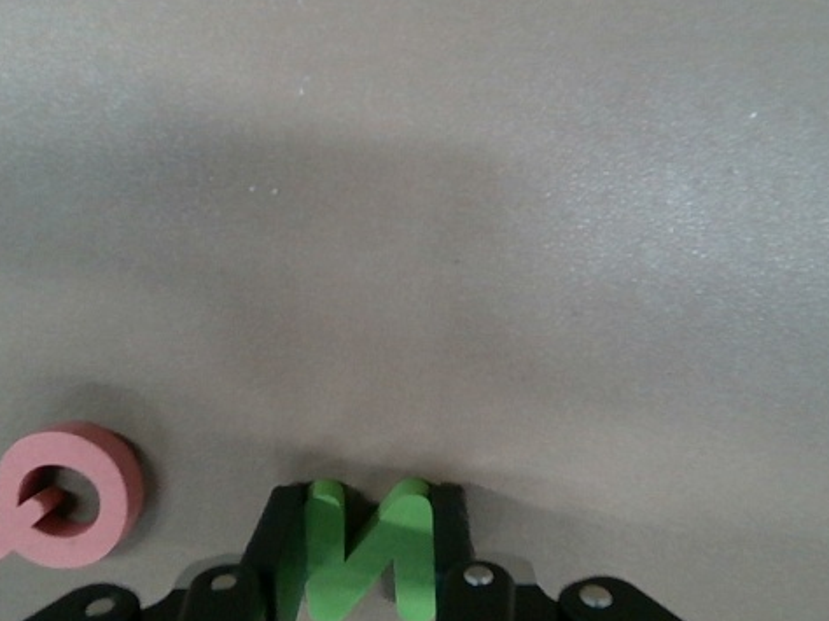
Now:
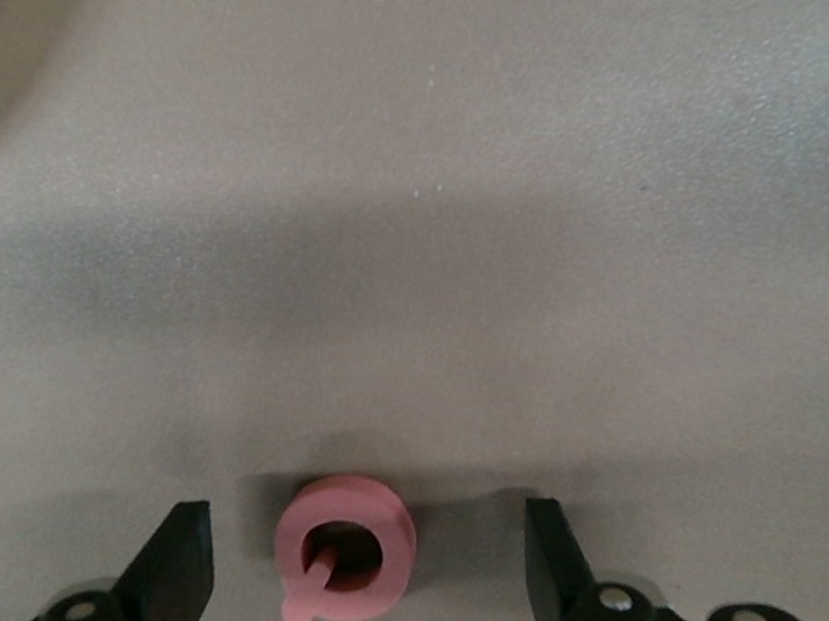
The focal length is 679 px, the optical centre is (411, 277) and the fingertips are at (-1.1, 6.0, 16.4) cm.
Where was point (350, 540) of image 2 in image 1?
[74, 486]
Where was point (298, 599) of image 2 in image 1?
[2, 529]
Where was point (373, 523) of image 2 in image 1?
[98, 478]
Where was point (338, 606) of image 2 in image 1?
[41, 546]
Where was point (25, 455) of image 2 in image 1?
out of view
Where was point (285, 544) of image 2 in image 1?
[8, 473]
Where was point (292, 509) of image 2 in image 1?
[25, 443]
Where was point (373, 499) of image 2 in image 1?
[106, 454]
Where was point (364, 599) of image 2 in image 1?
[70, 546]
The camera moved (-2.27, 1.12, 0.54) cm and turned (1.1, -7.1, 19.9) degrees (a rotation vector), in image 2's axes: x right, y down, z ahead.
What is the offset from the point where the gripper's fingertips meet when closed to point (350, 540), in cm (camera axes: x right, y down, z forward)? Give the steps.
In image 1: (74, 486)
Lens distortion: small
Without the rotation = (74, 486) rotated by (-1.1, 7.1, -19.9) degrees = (258, 575)
Parallax in x = 258 - 350 = -92 px
Pixels from centre = 258 - 411 = -153 px
Depth = (focal length * move right - pixels from centre * move ahead) / parallax = (679 * (-2.27) - (-153) * 0.54) / (-92) = (-1541.33 - (-82.62)) / (-92) = -1458.71 / (-92) = 15.9 cm
Right of the camera = (x - centre x) * depth / focal length = (350 - 411) * 15.9 / 679 = -1.4 cm
Down from the camera = (y - centre y) * depth / focal length = (540 - 277) * 15.9 / 679 = 6.2 cm
Offset = (right, down, depth) - fingertips = (-1.4, 6.2, 15.9) - (-1.1, 6.0, 16.4) = (-0.3, 0.2, -0.5) cm
Between the fingers? yes
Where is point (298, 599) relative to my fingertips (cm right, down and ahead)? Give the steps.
In image 1: (2, 529)
Lens distortion: small
Without the rotation = (2, 529) rotated by (-1.1, 7.1, -19.9) degrees = (209, 634)
Parallax in x = 209 - 298 = -89 px
Pixels from centre = 209 - 411 = -202 px
Depth = (focal length * move right - pixels from centre * move ahead) / parallax = (679 * (-2.27) - (-202) * 0.54) / (-89) = (-1541.33 - (-109.08)) / (-89) = -1432.25 / (-89) = 16.1 cm
Right of the camera = (x - centre x) * depth / focal length = (298 - 411) * 16.1 / 679 = -2.7 cm
Down from the camera = (y - centre y) * depth / focal length = (599 - 277) * 16.1 / 679 = 7.6 cm
Offset = (right, down, depth) - fingertips = (-2.7, 7.6, 16.1) - (-1.1, 6.0, 16.4) = (-1.6, 1.6, -0.3) cm
Between the fingers? maybe
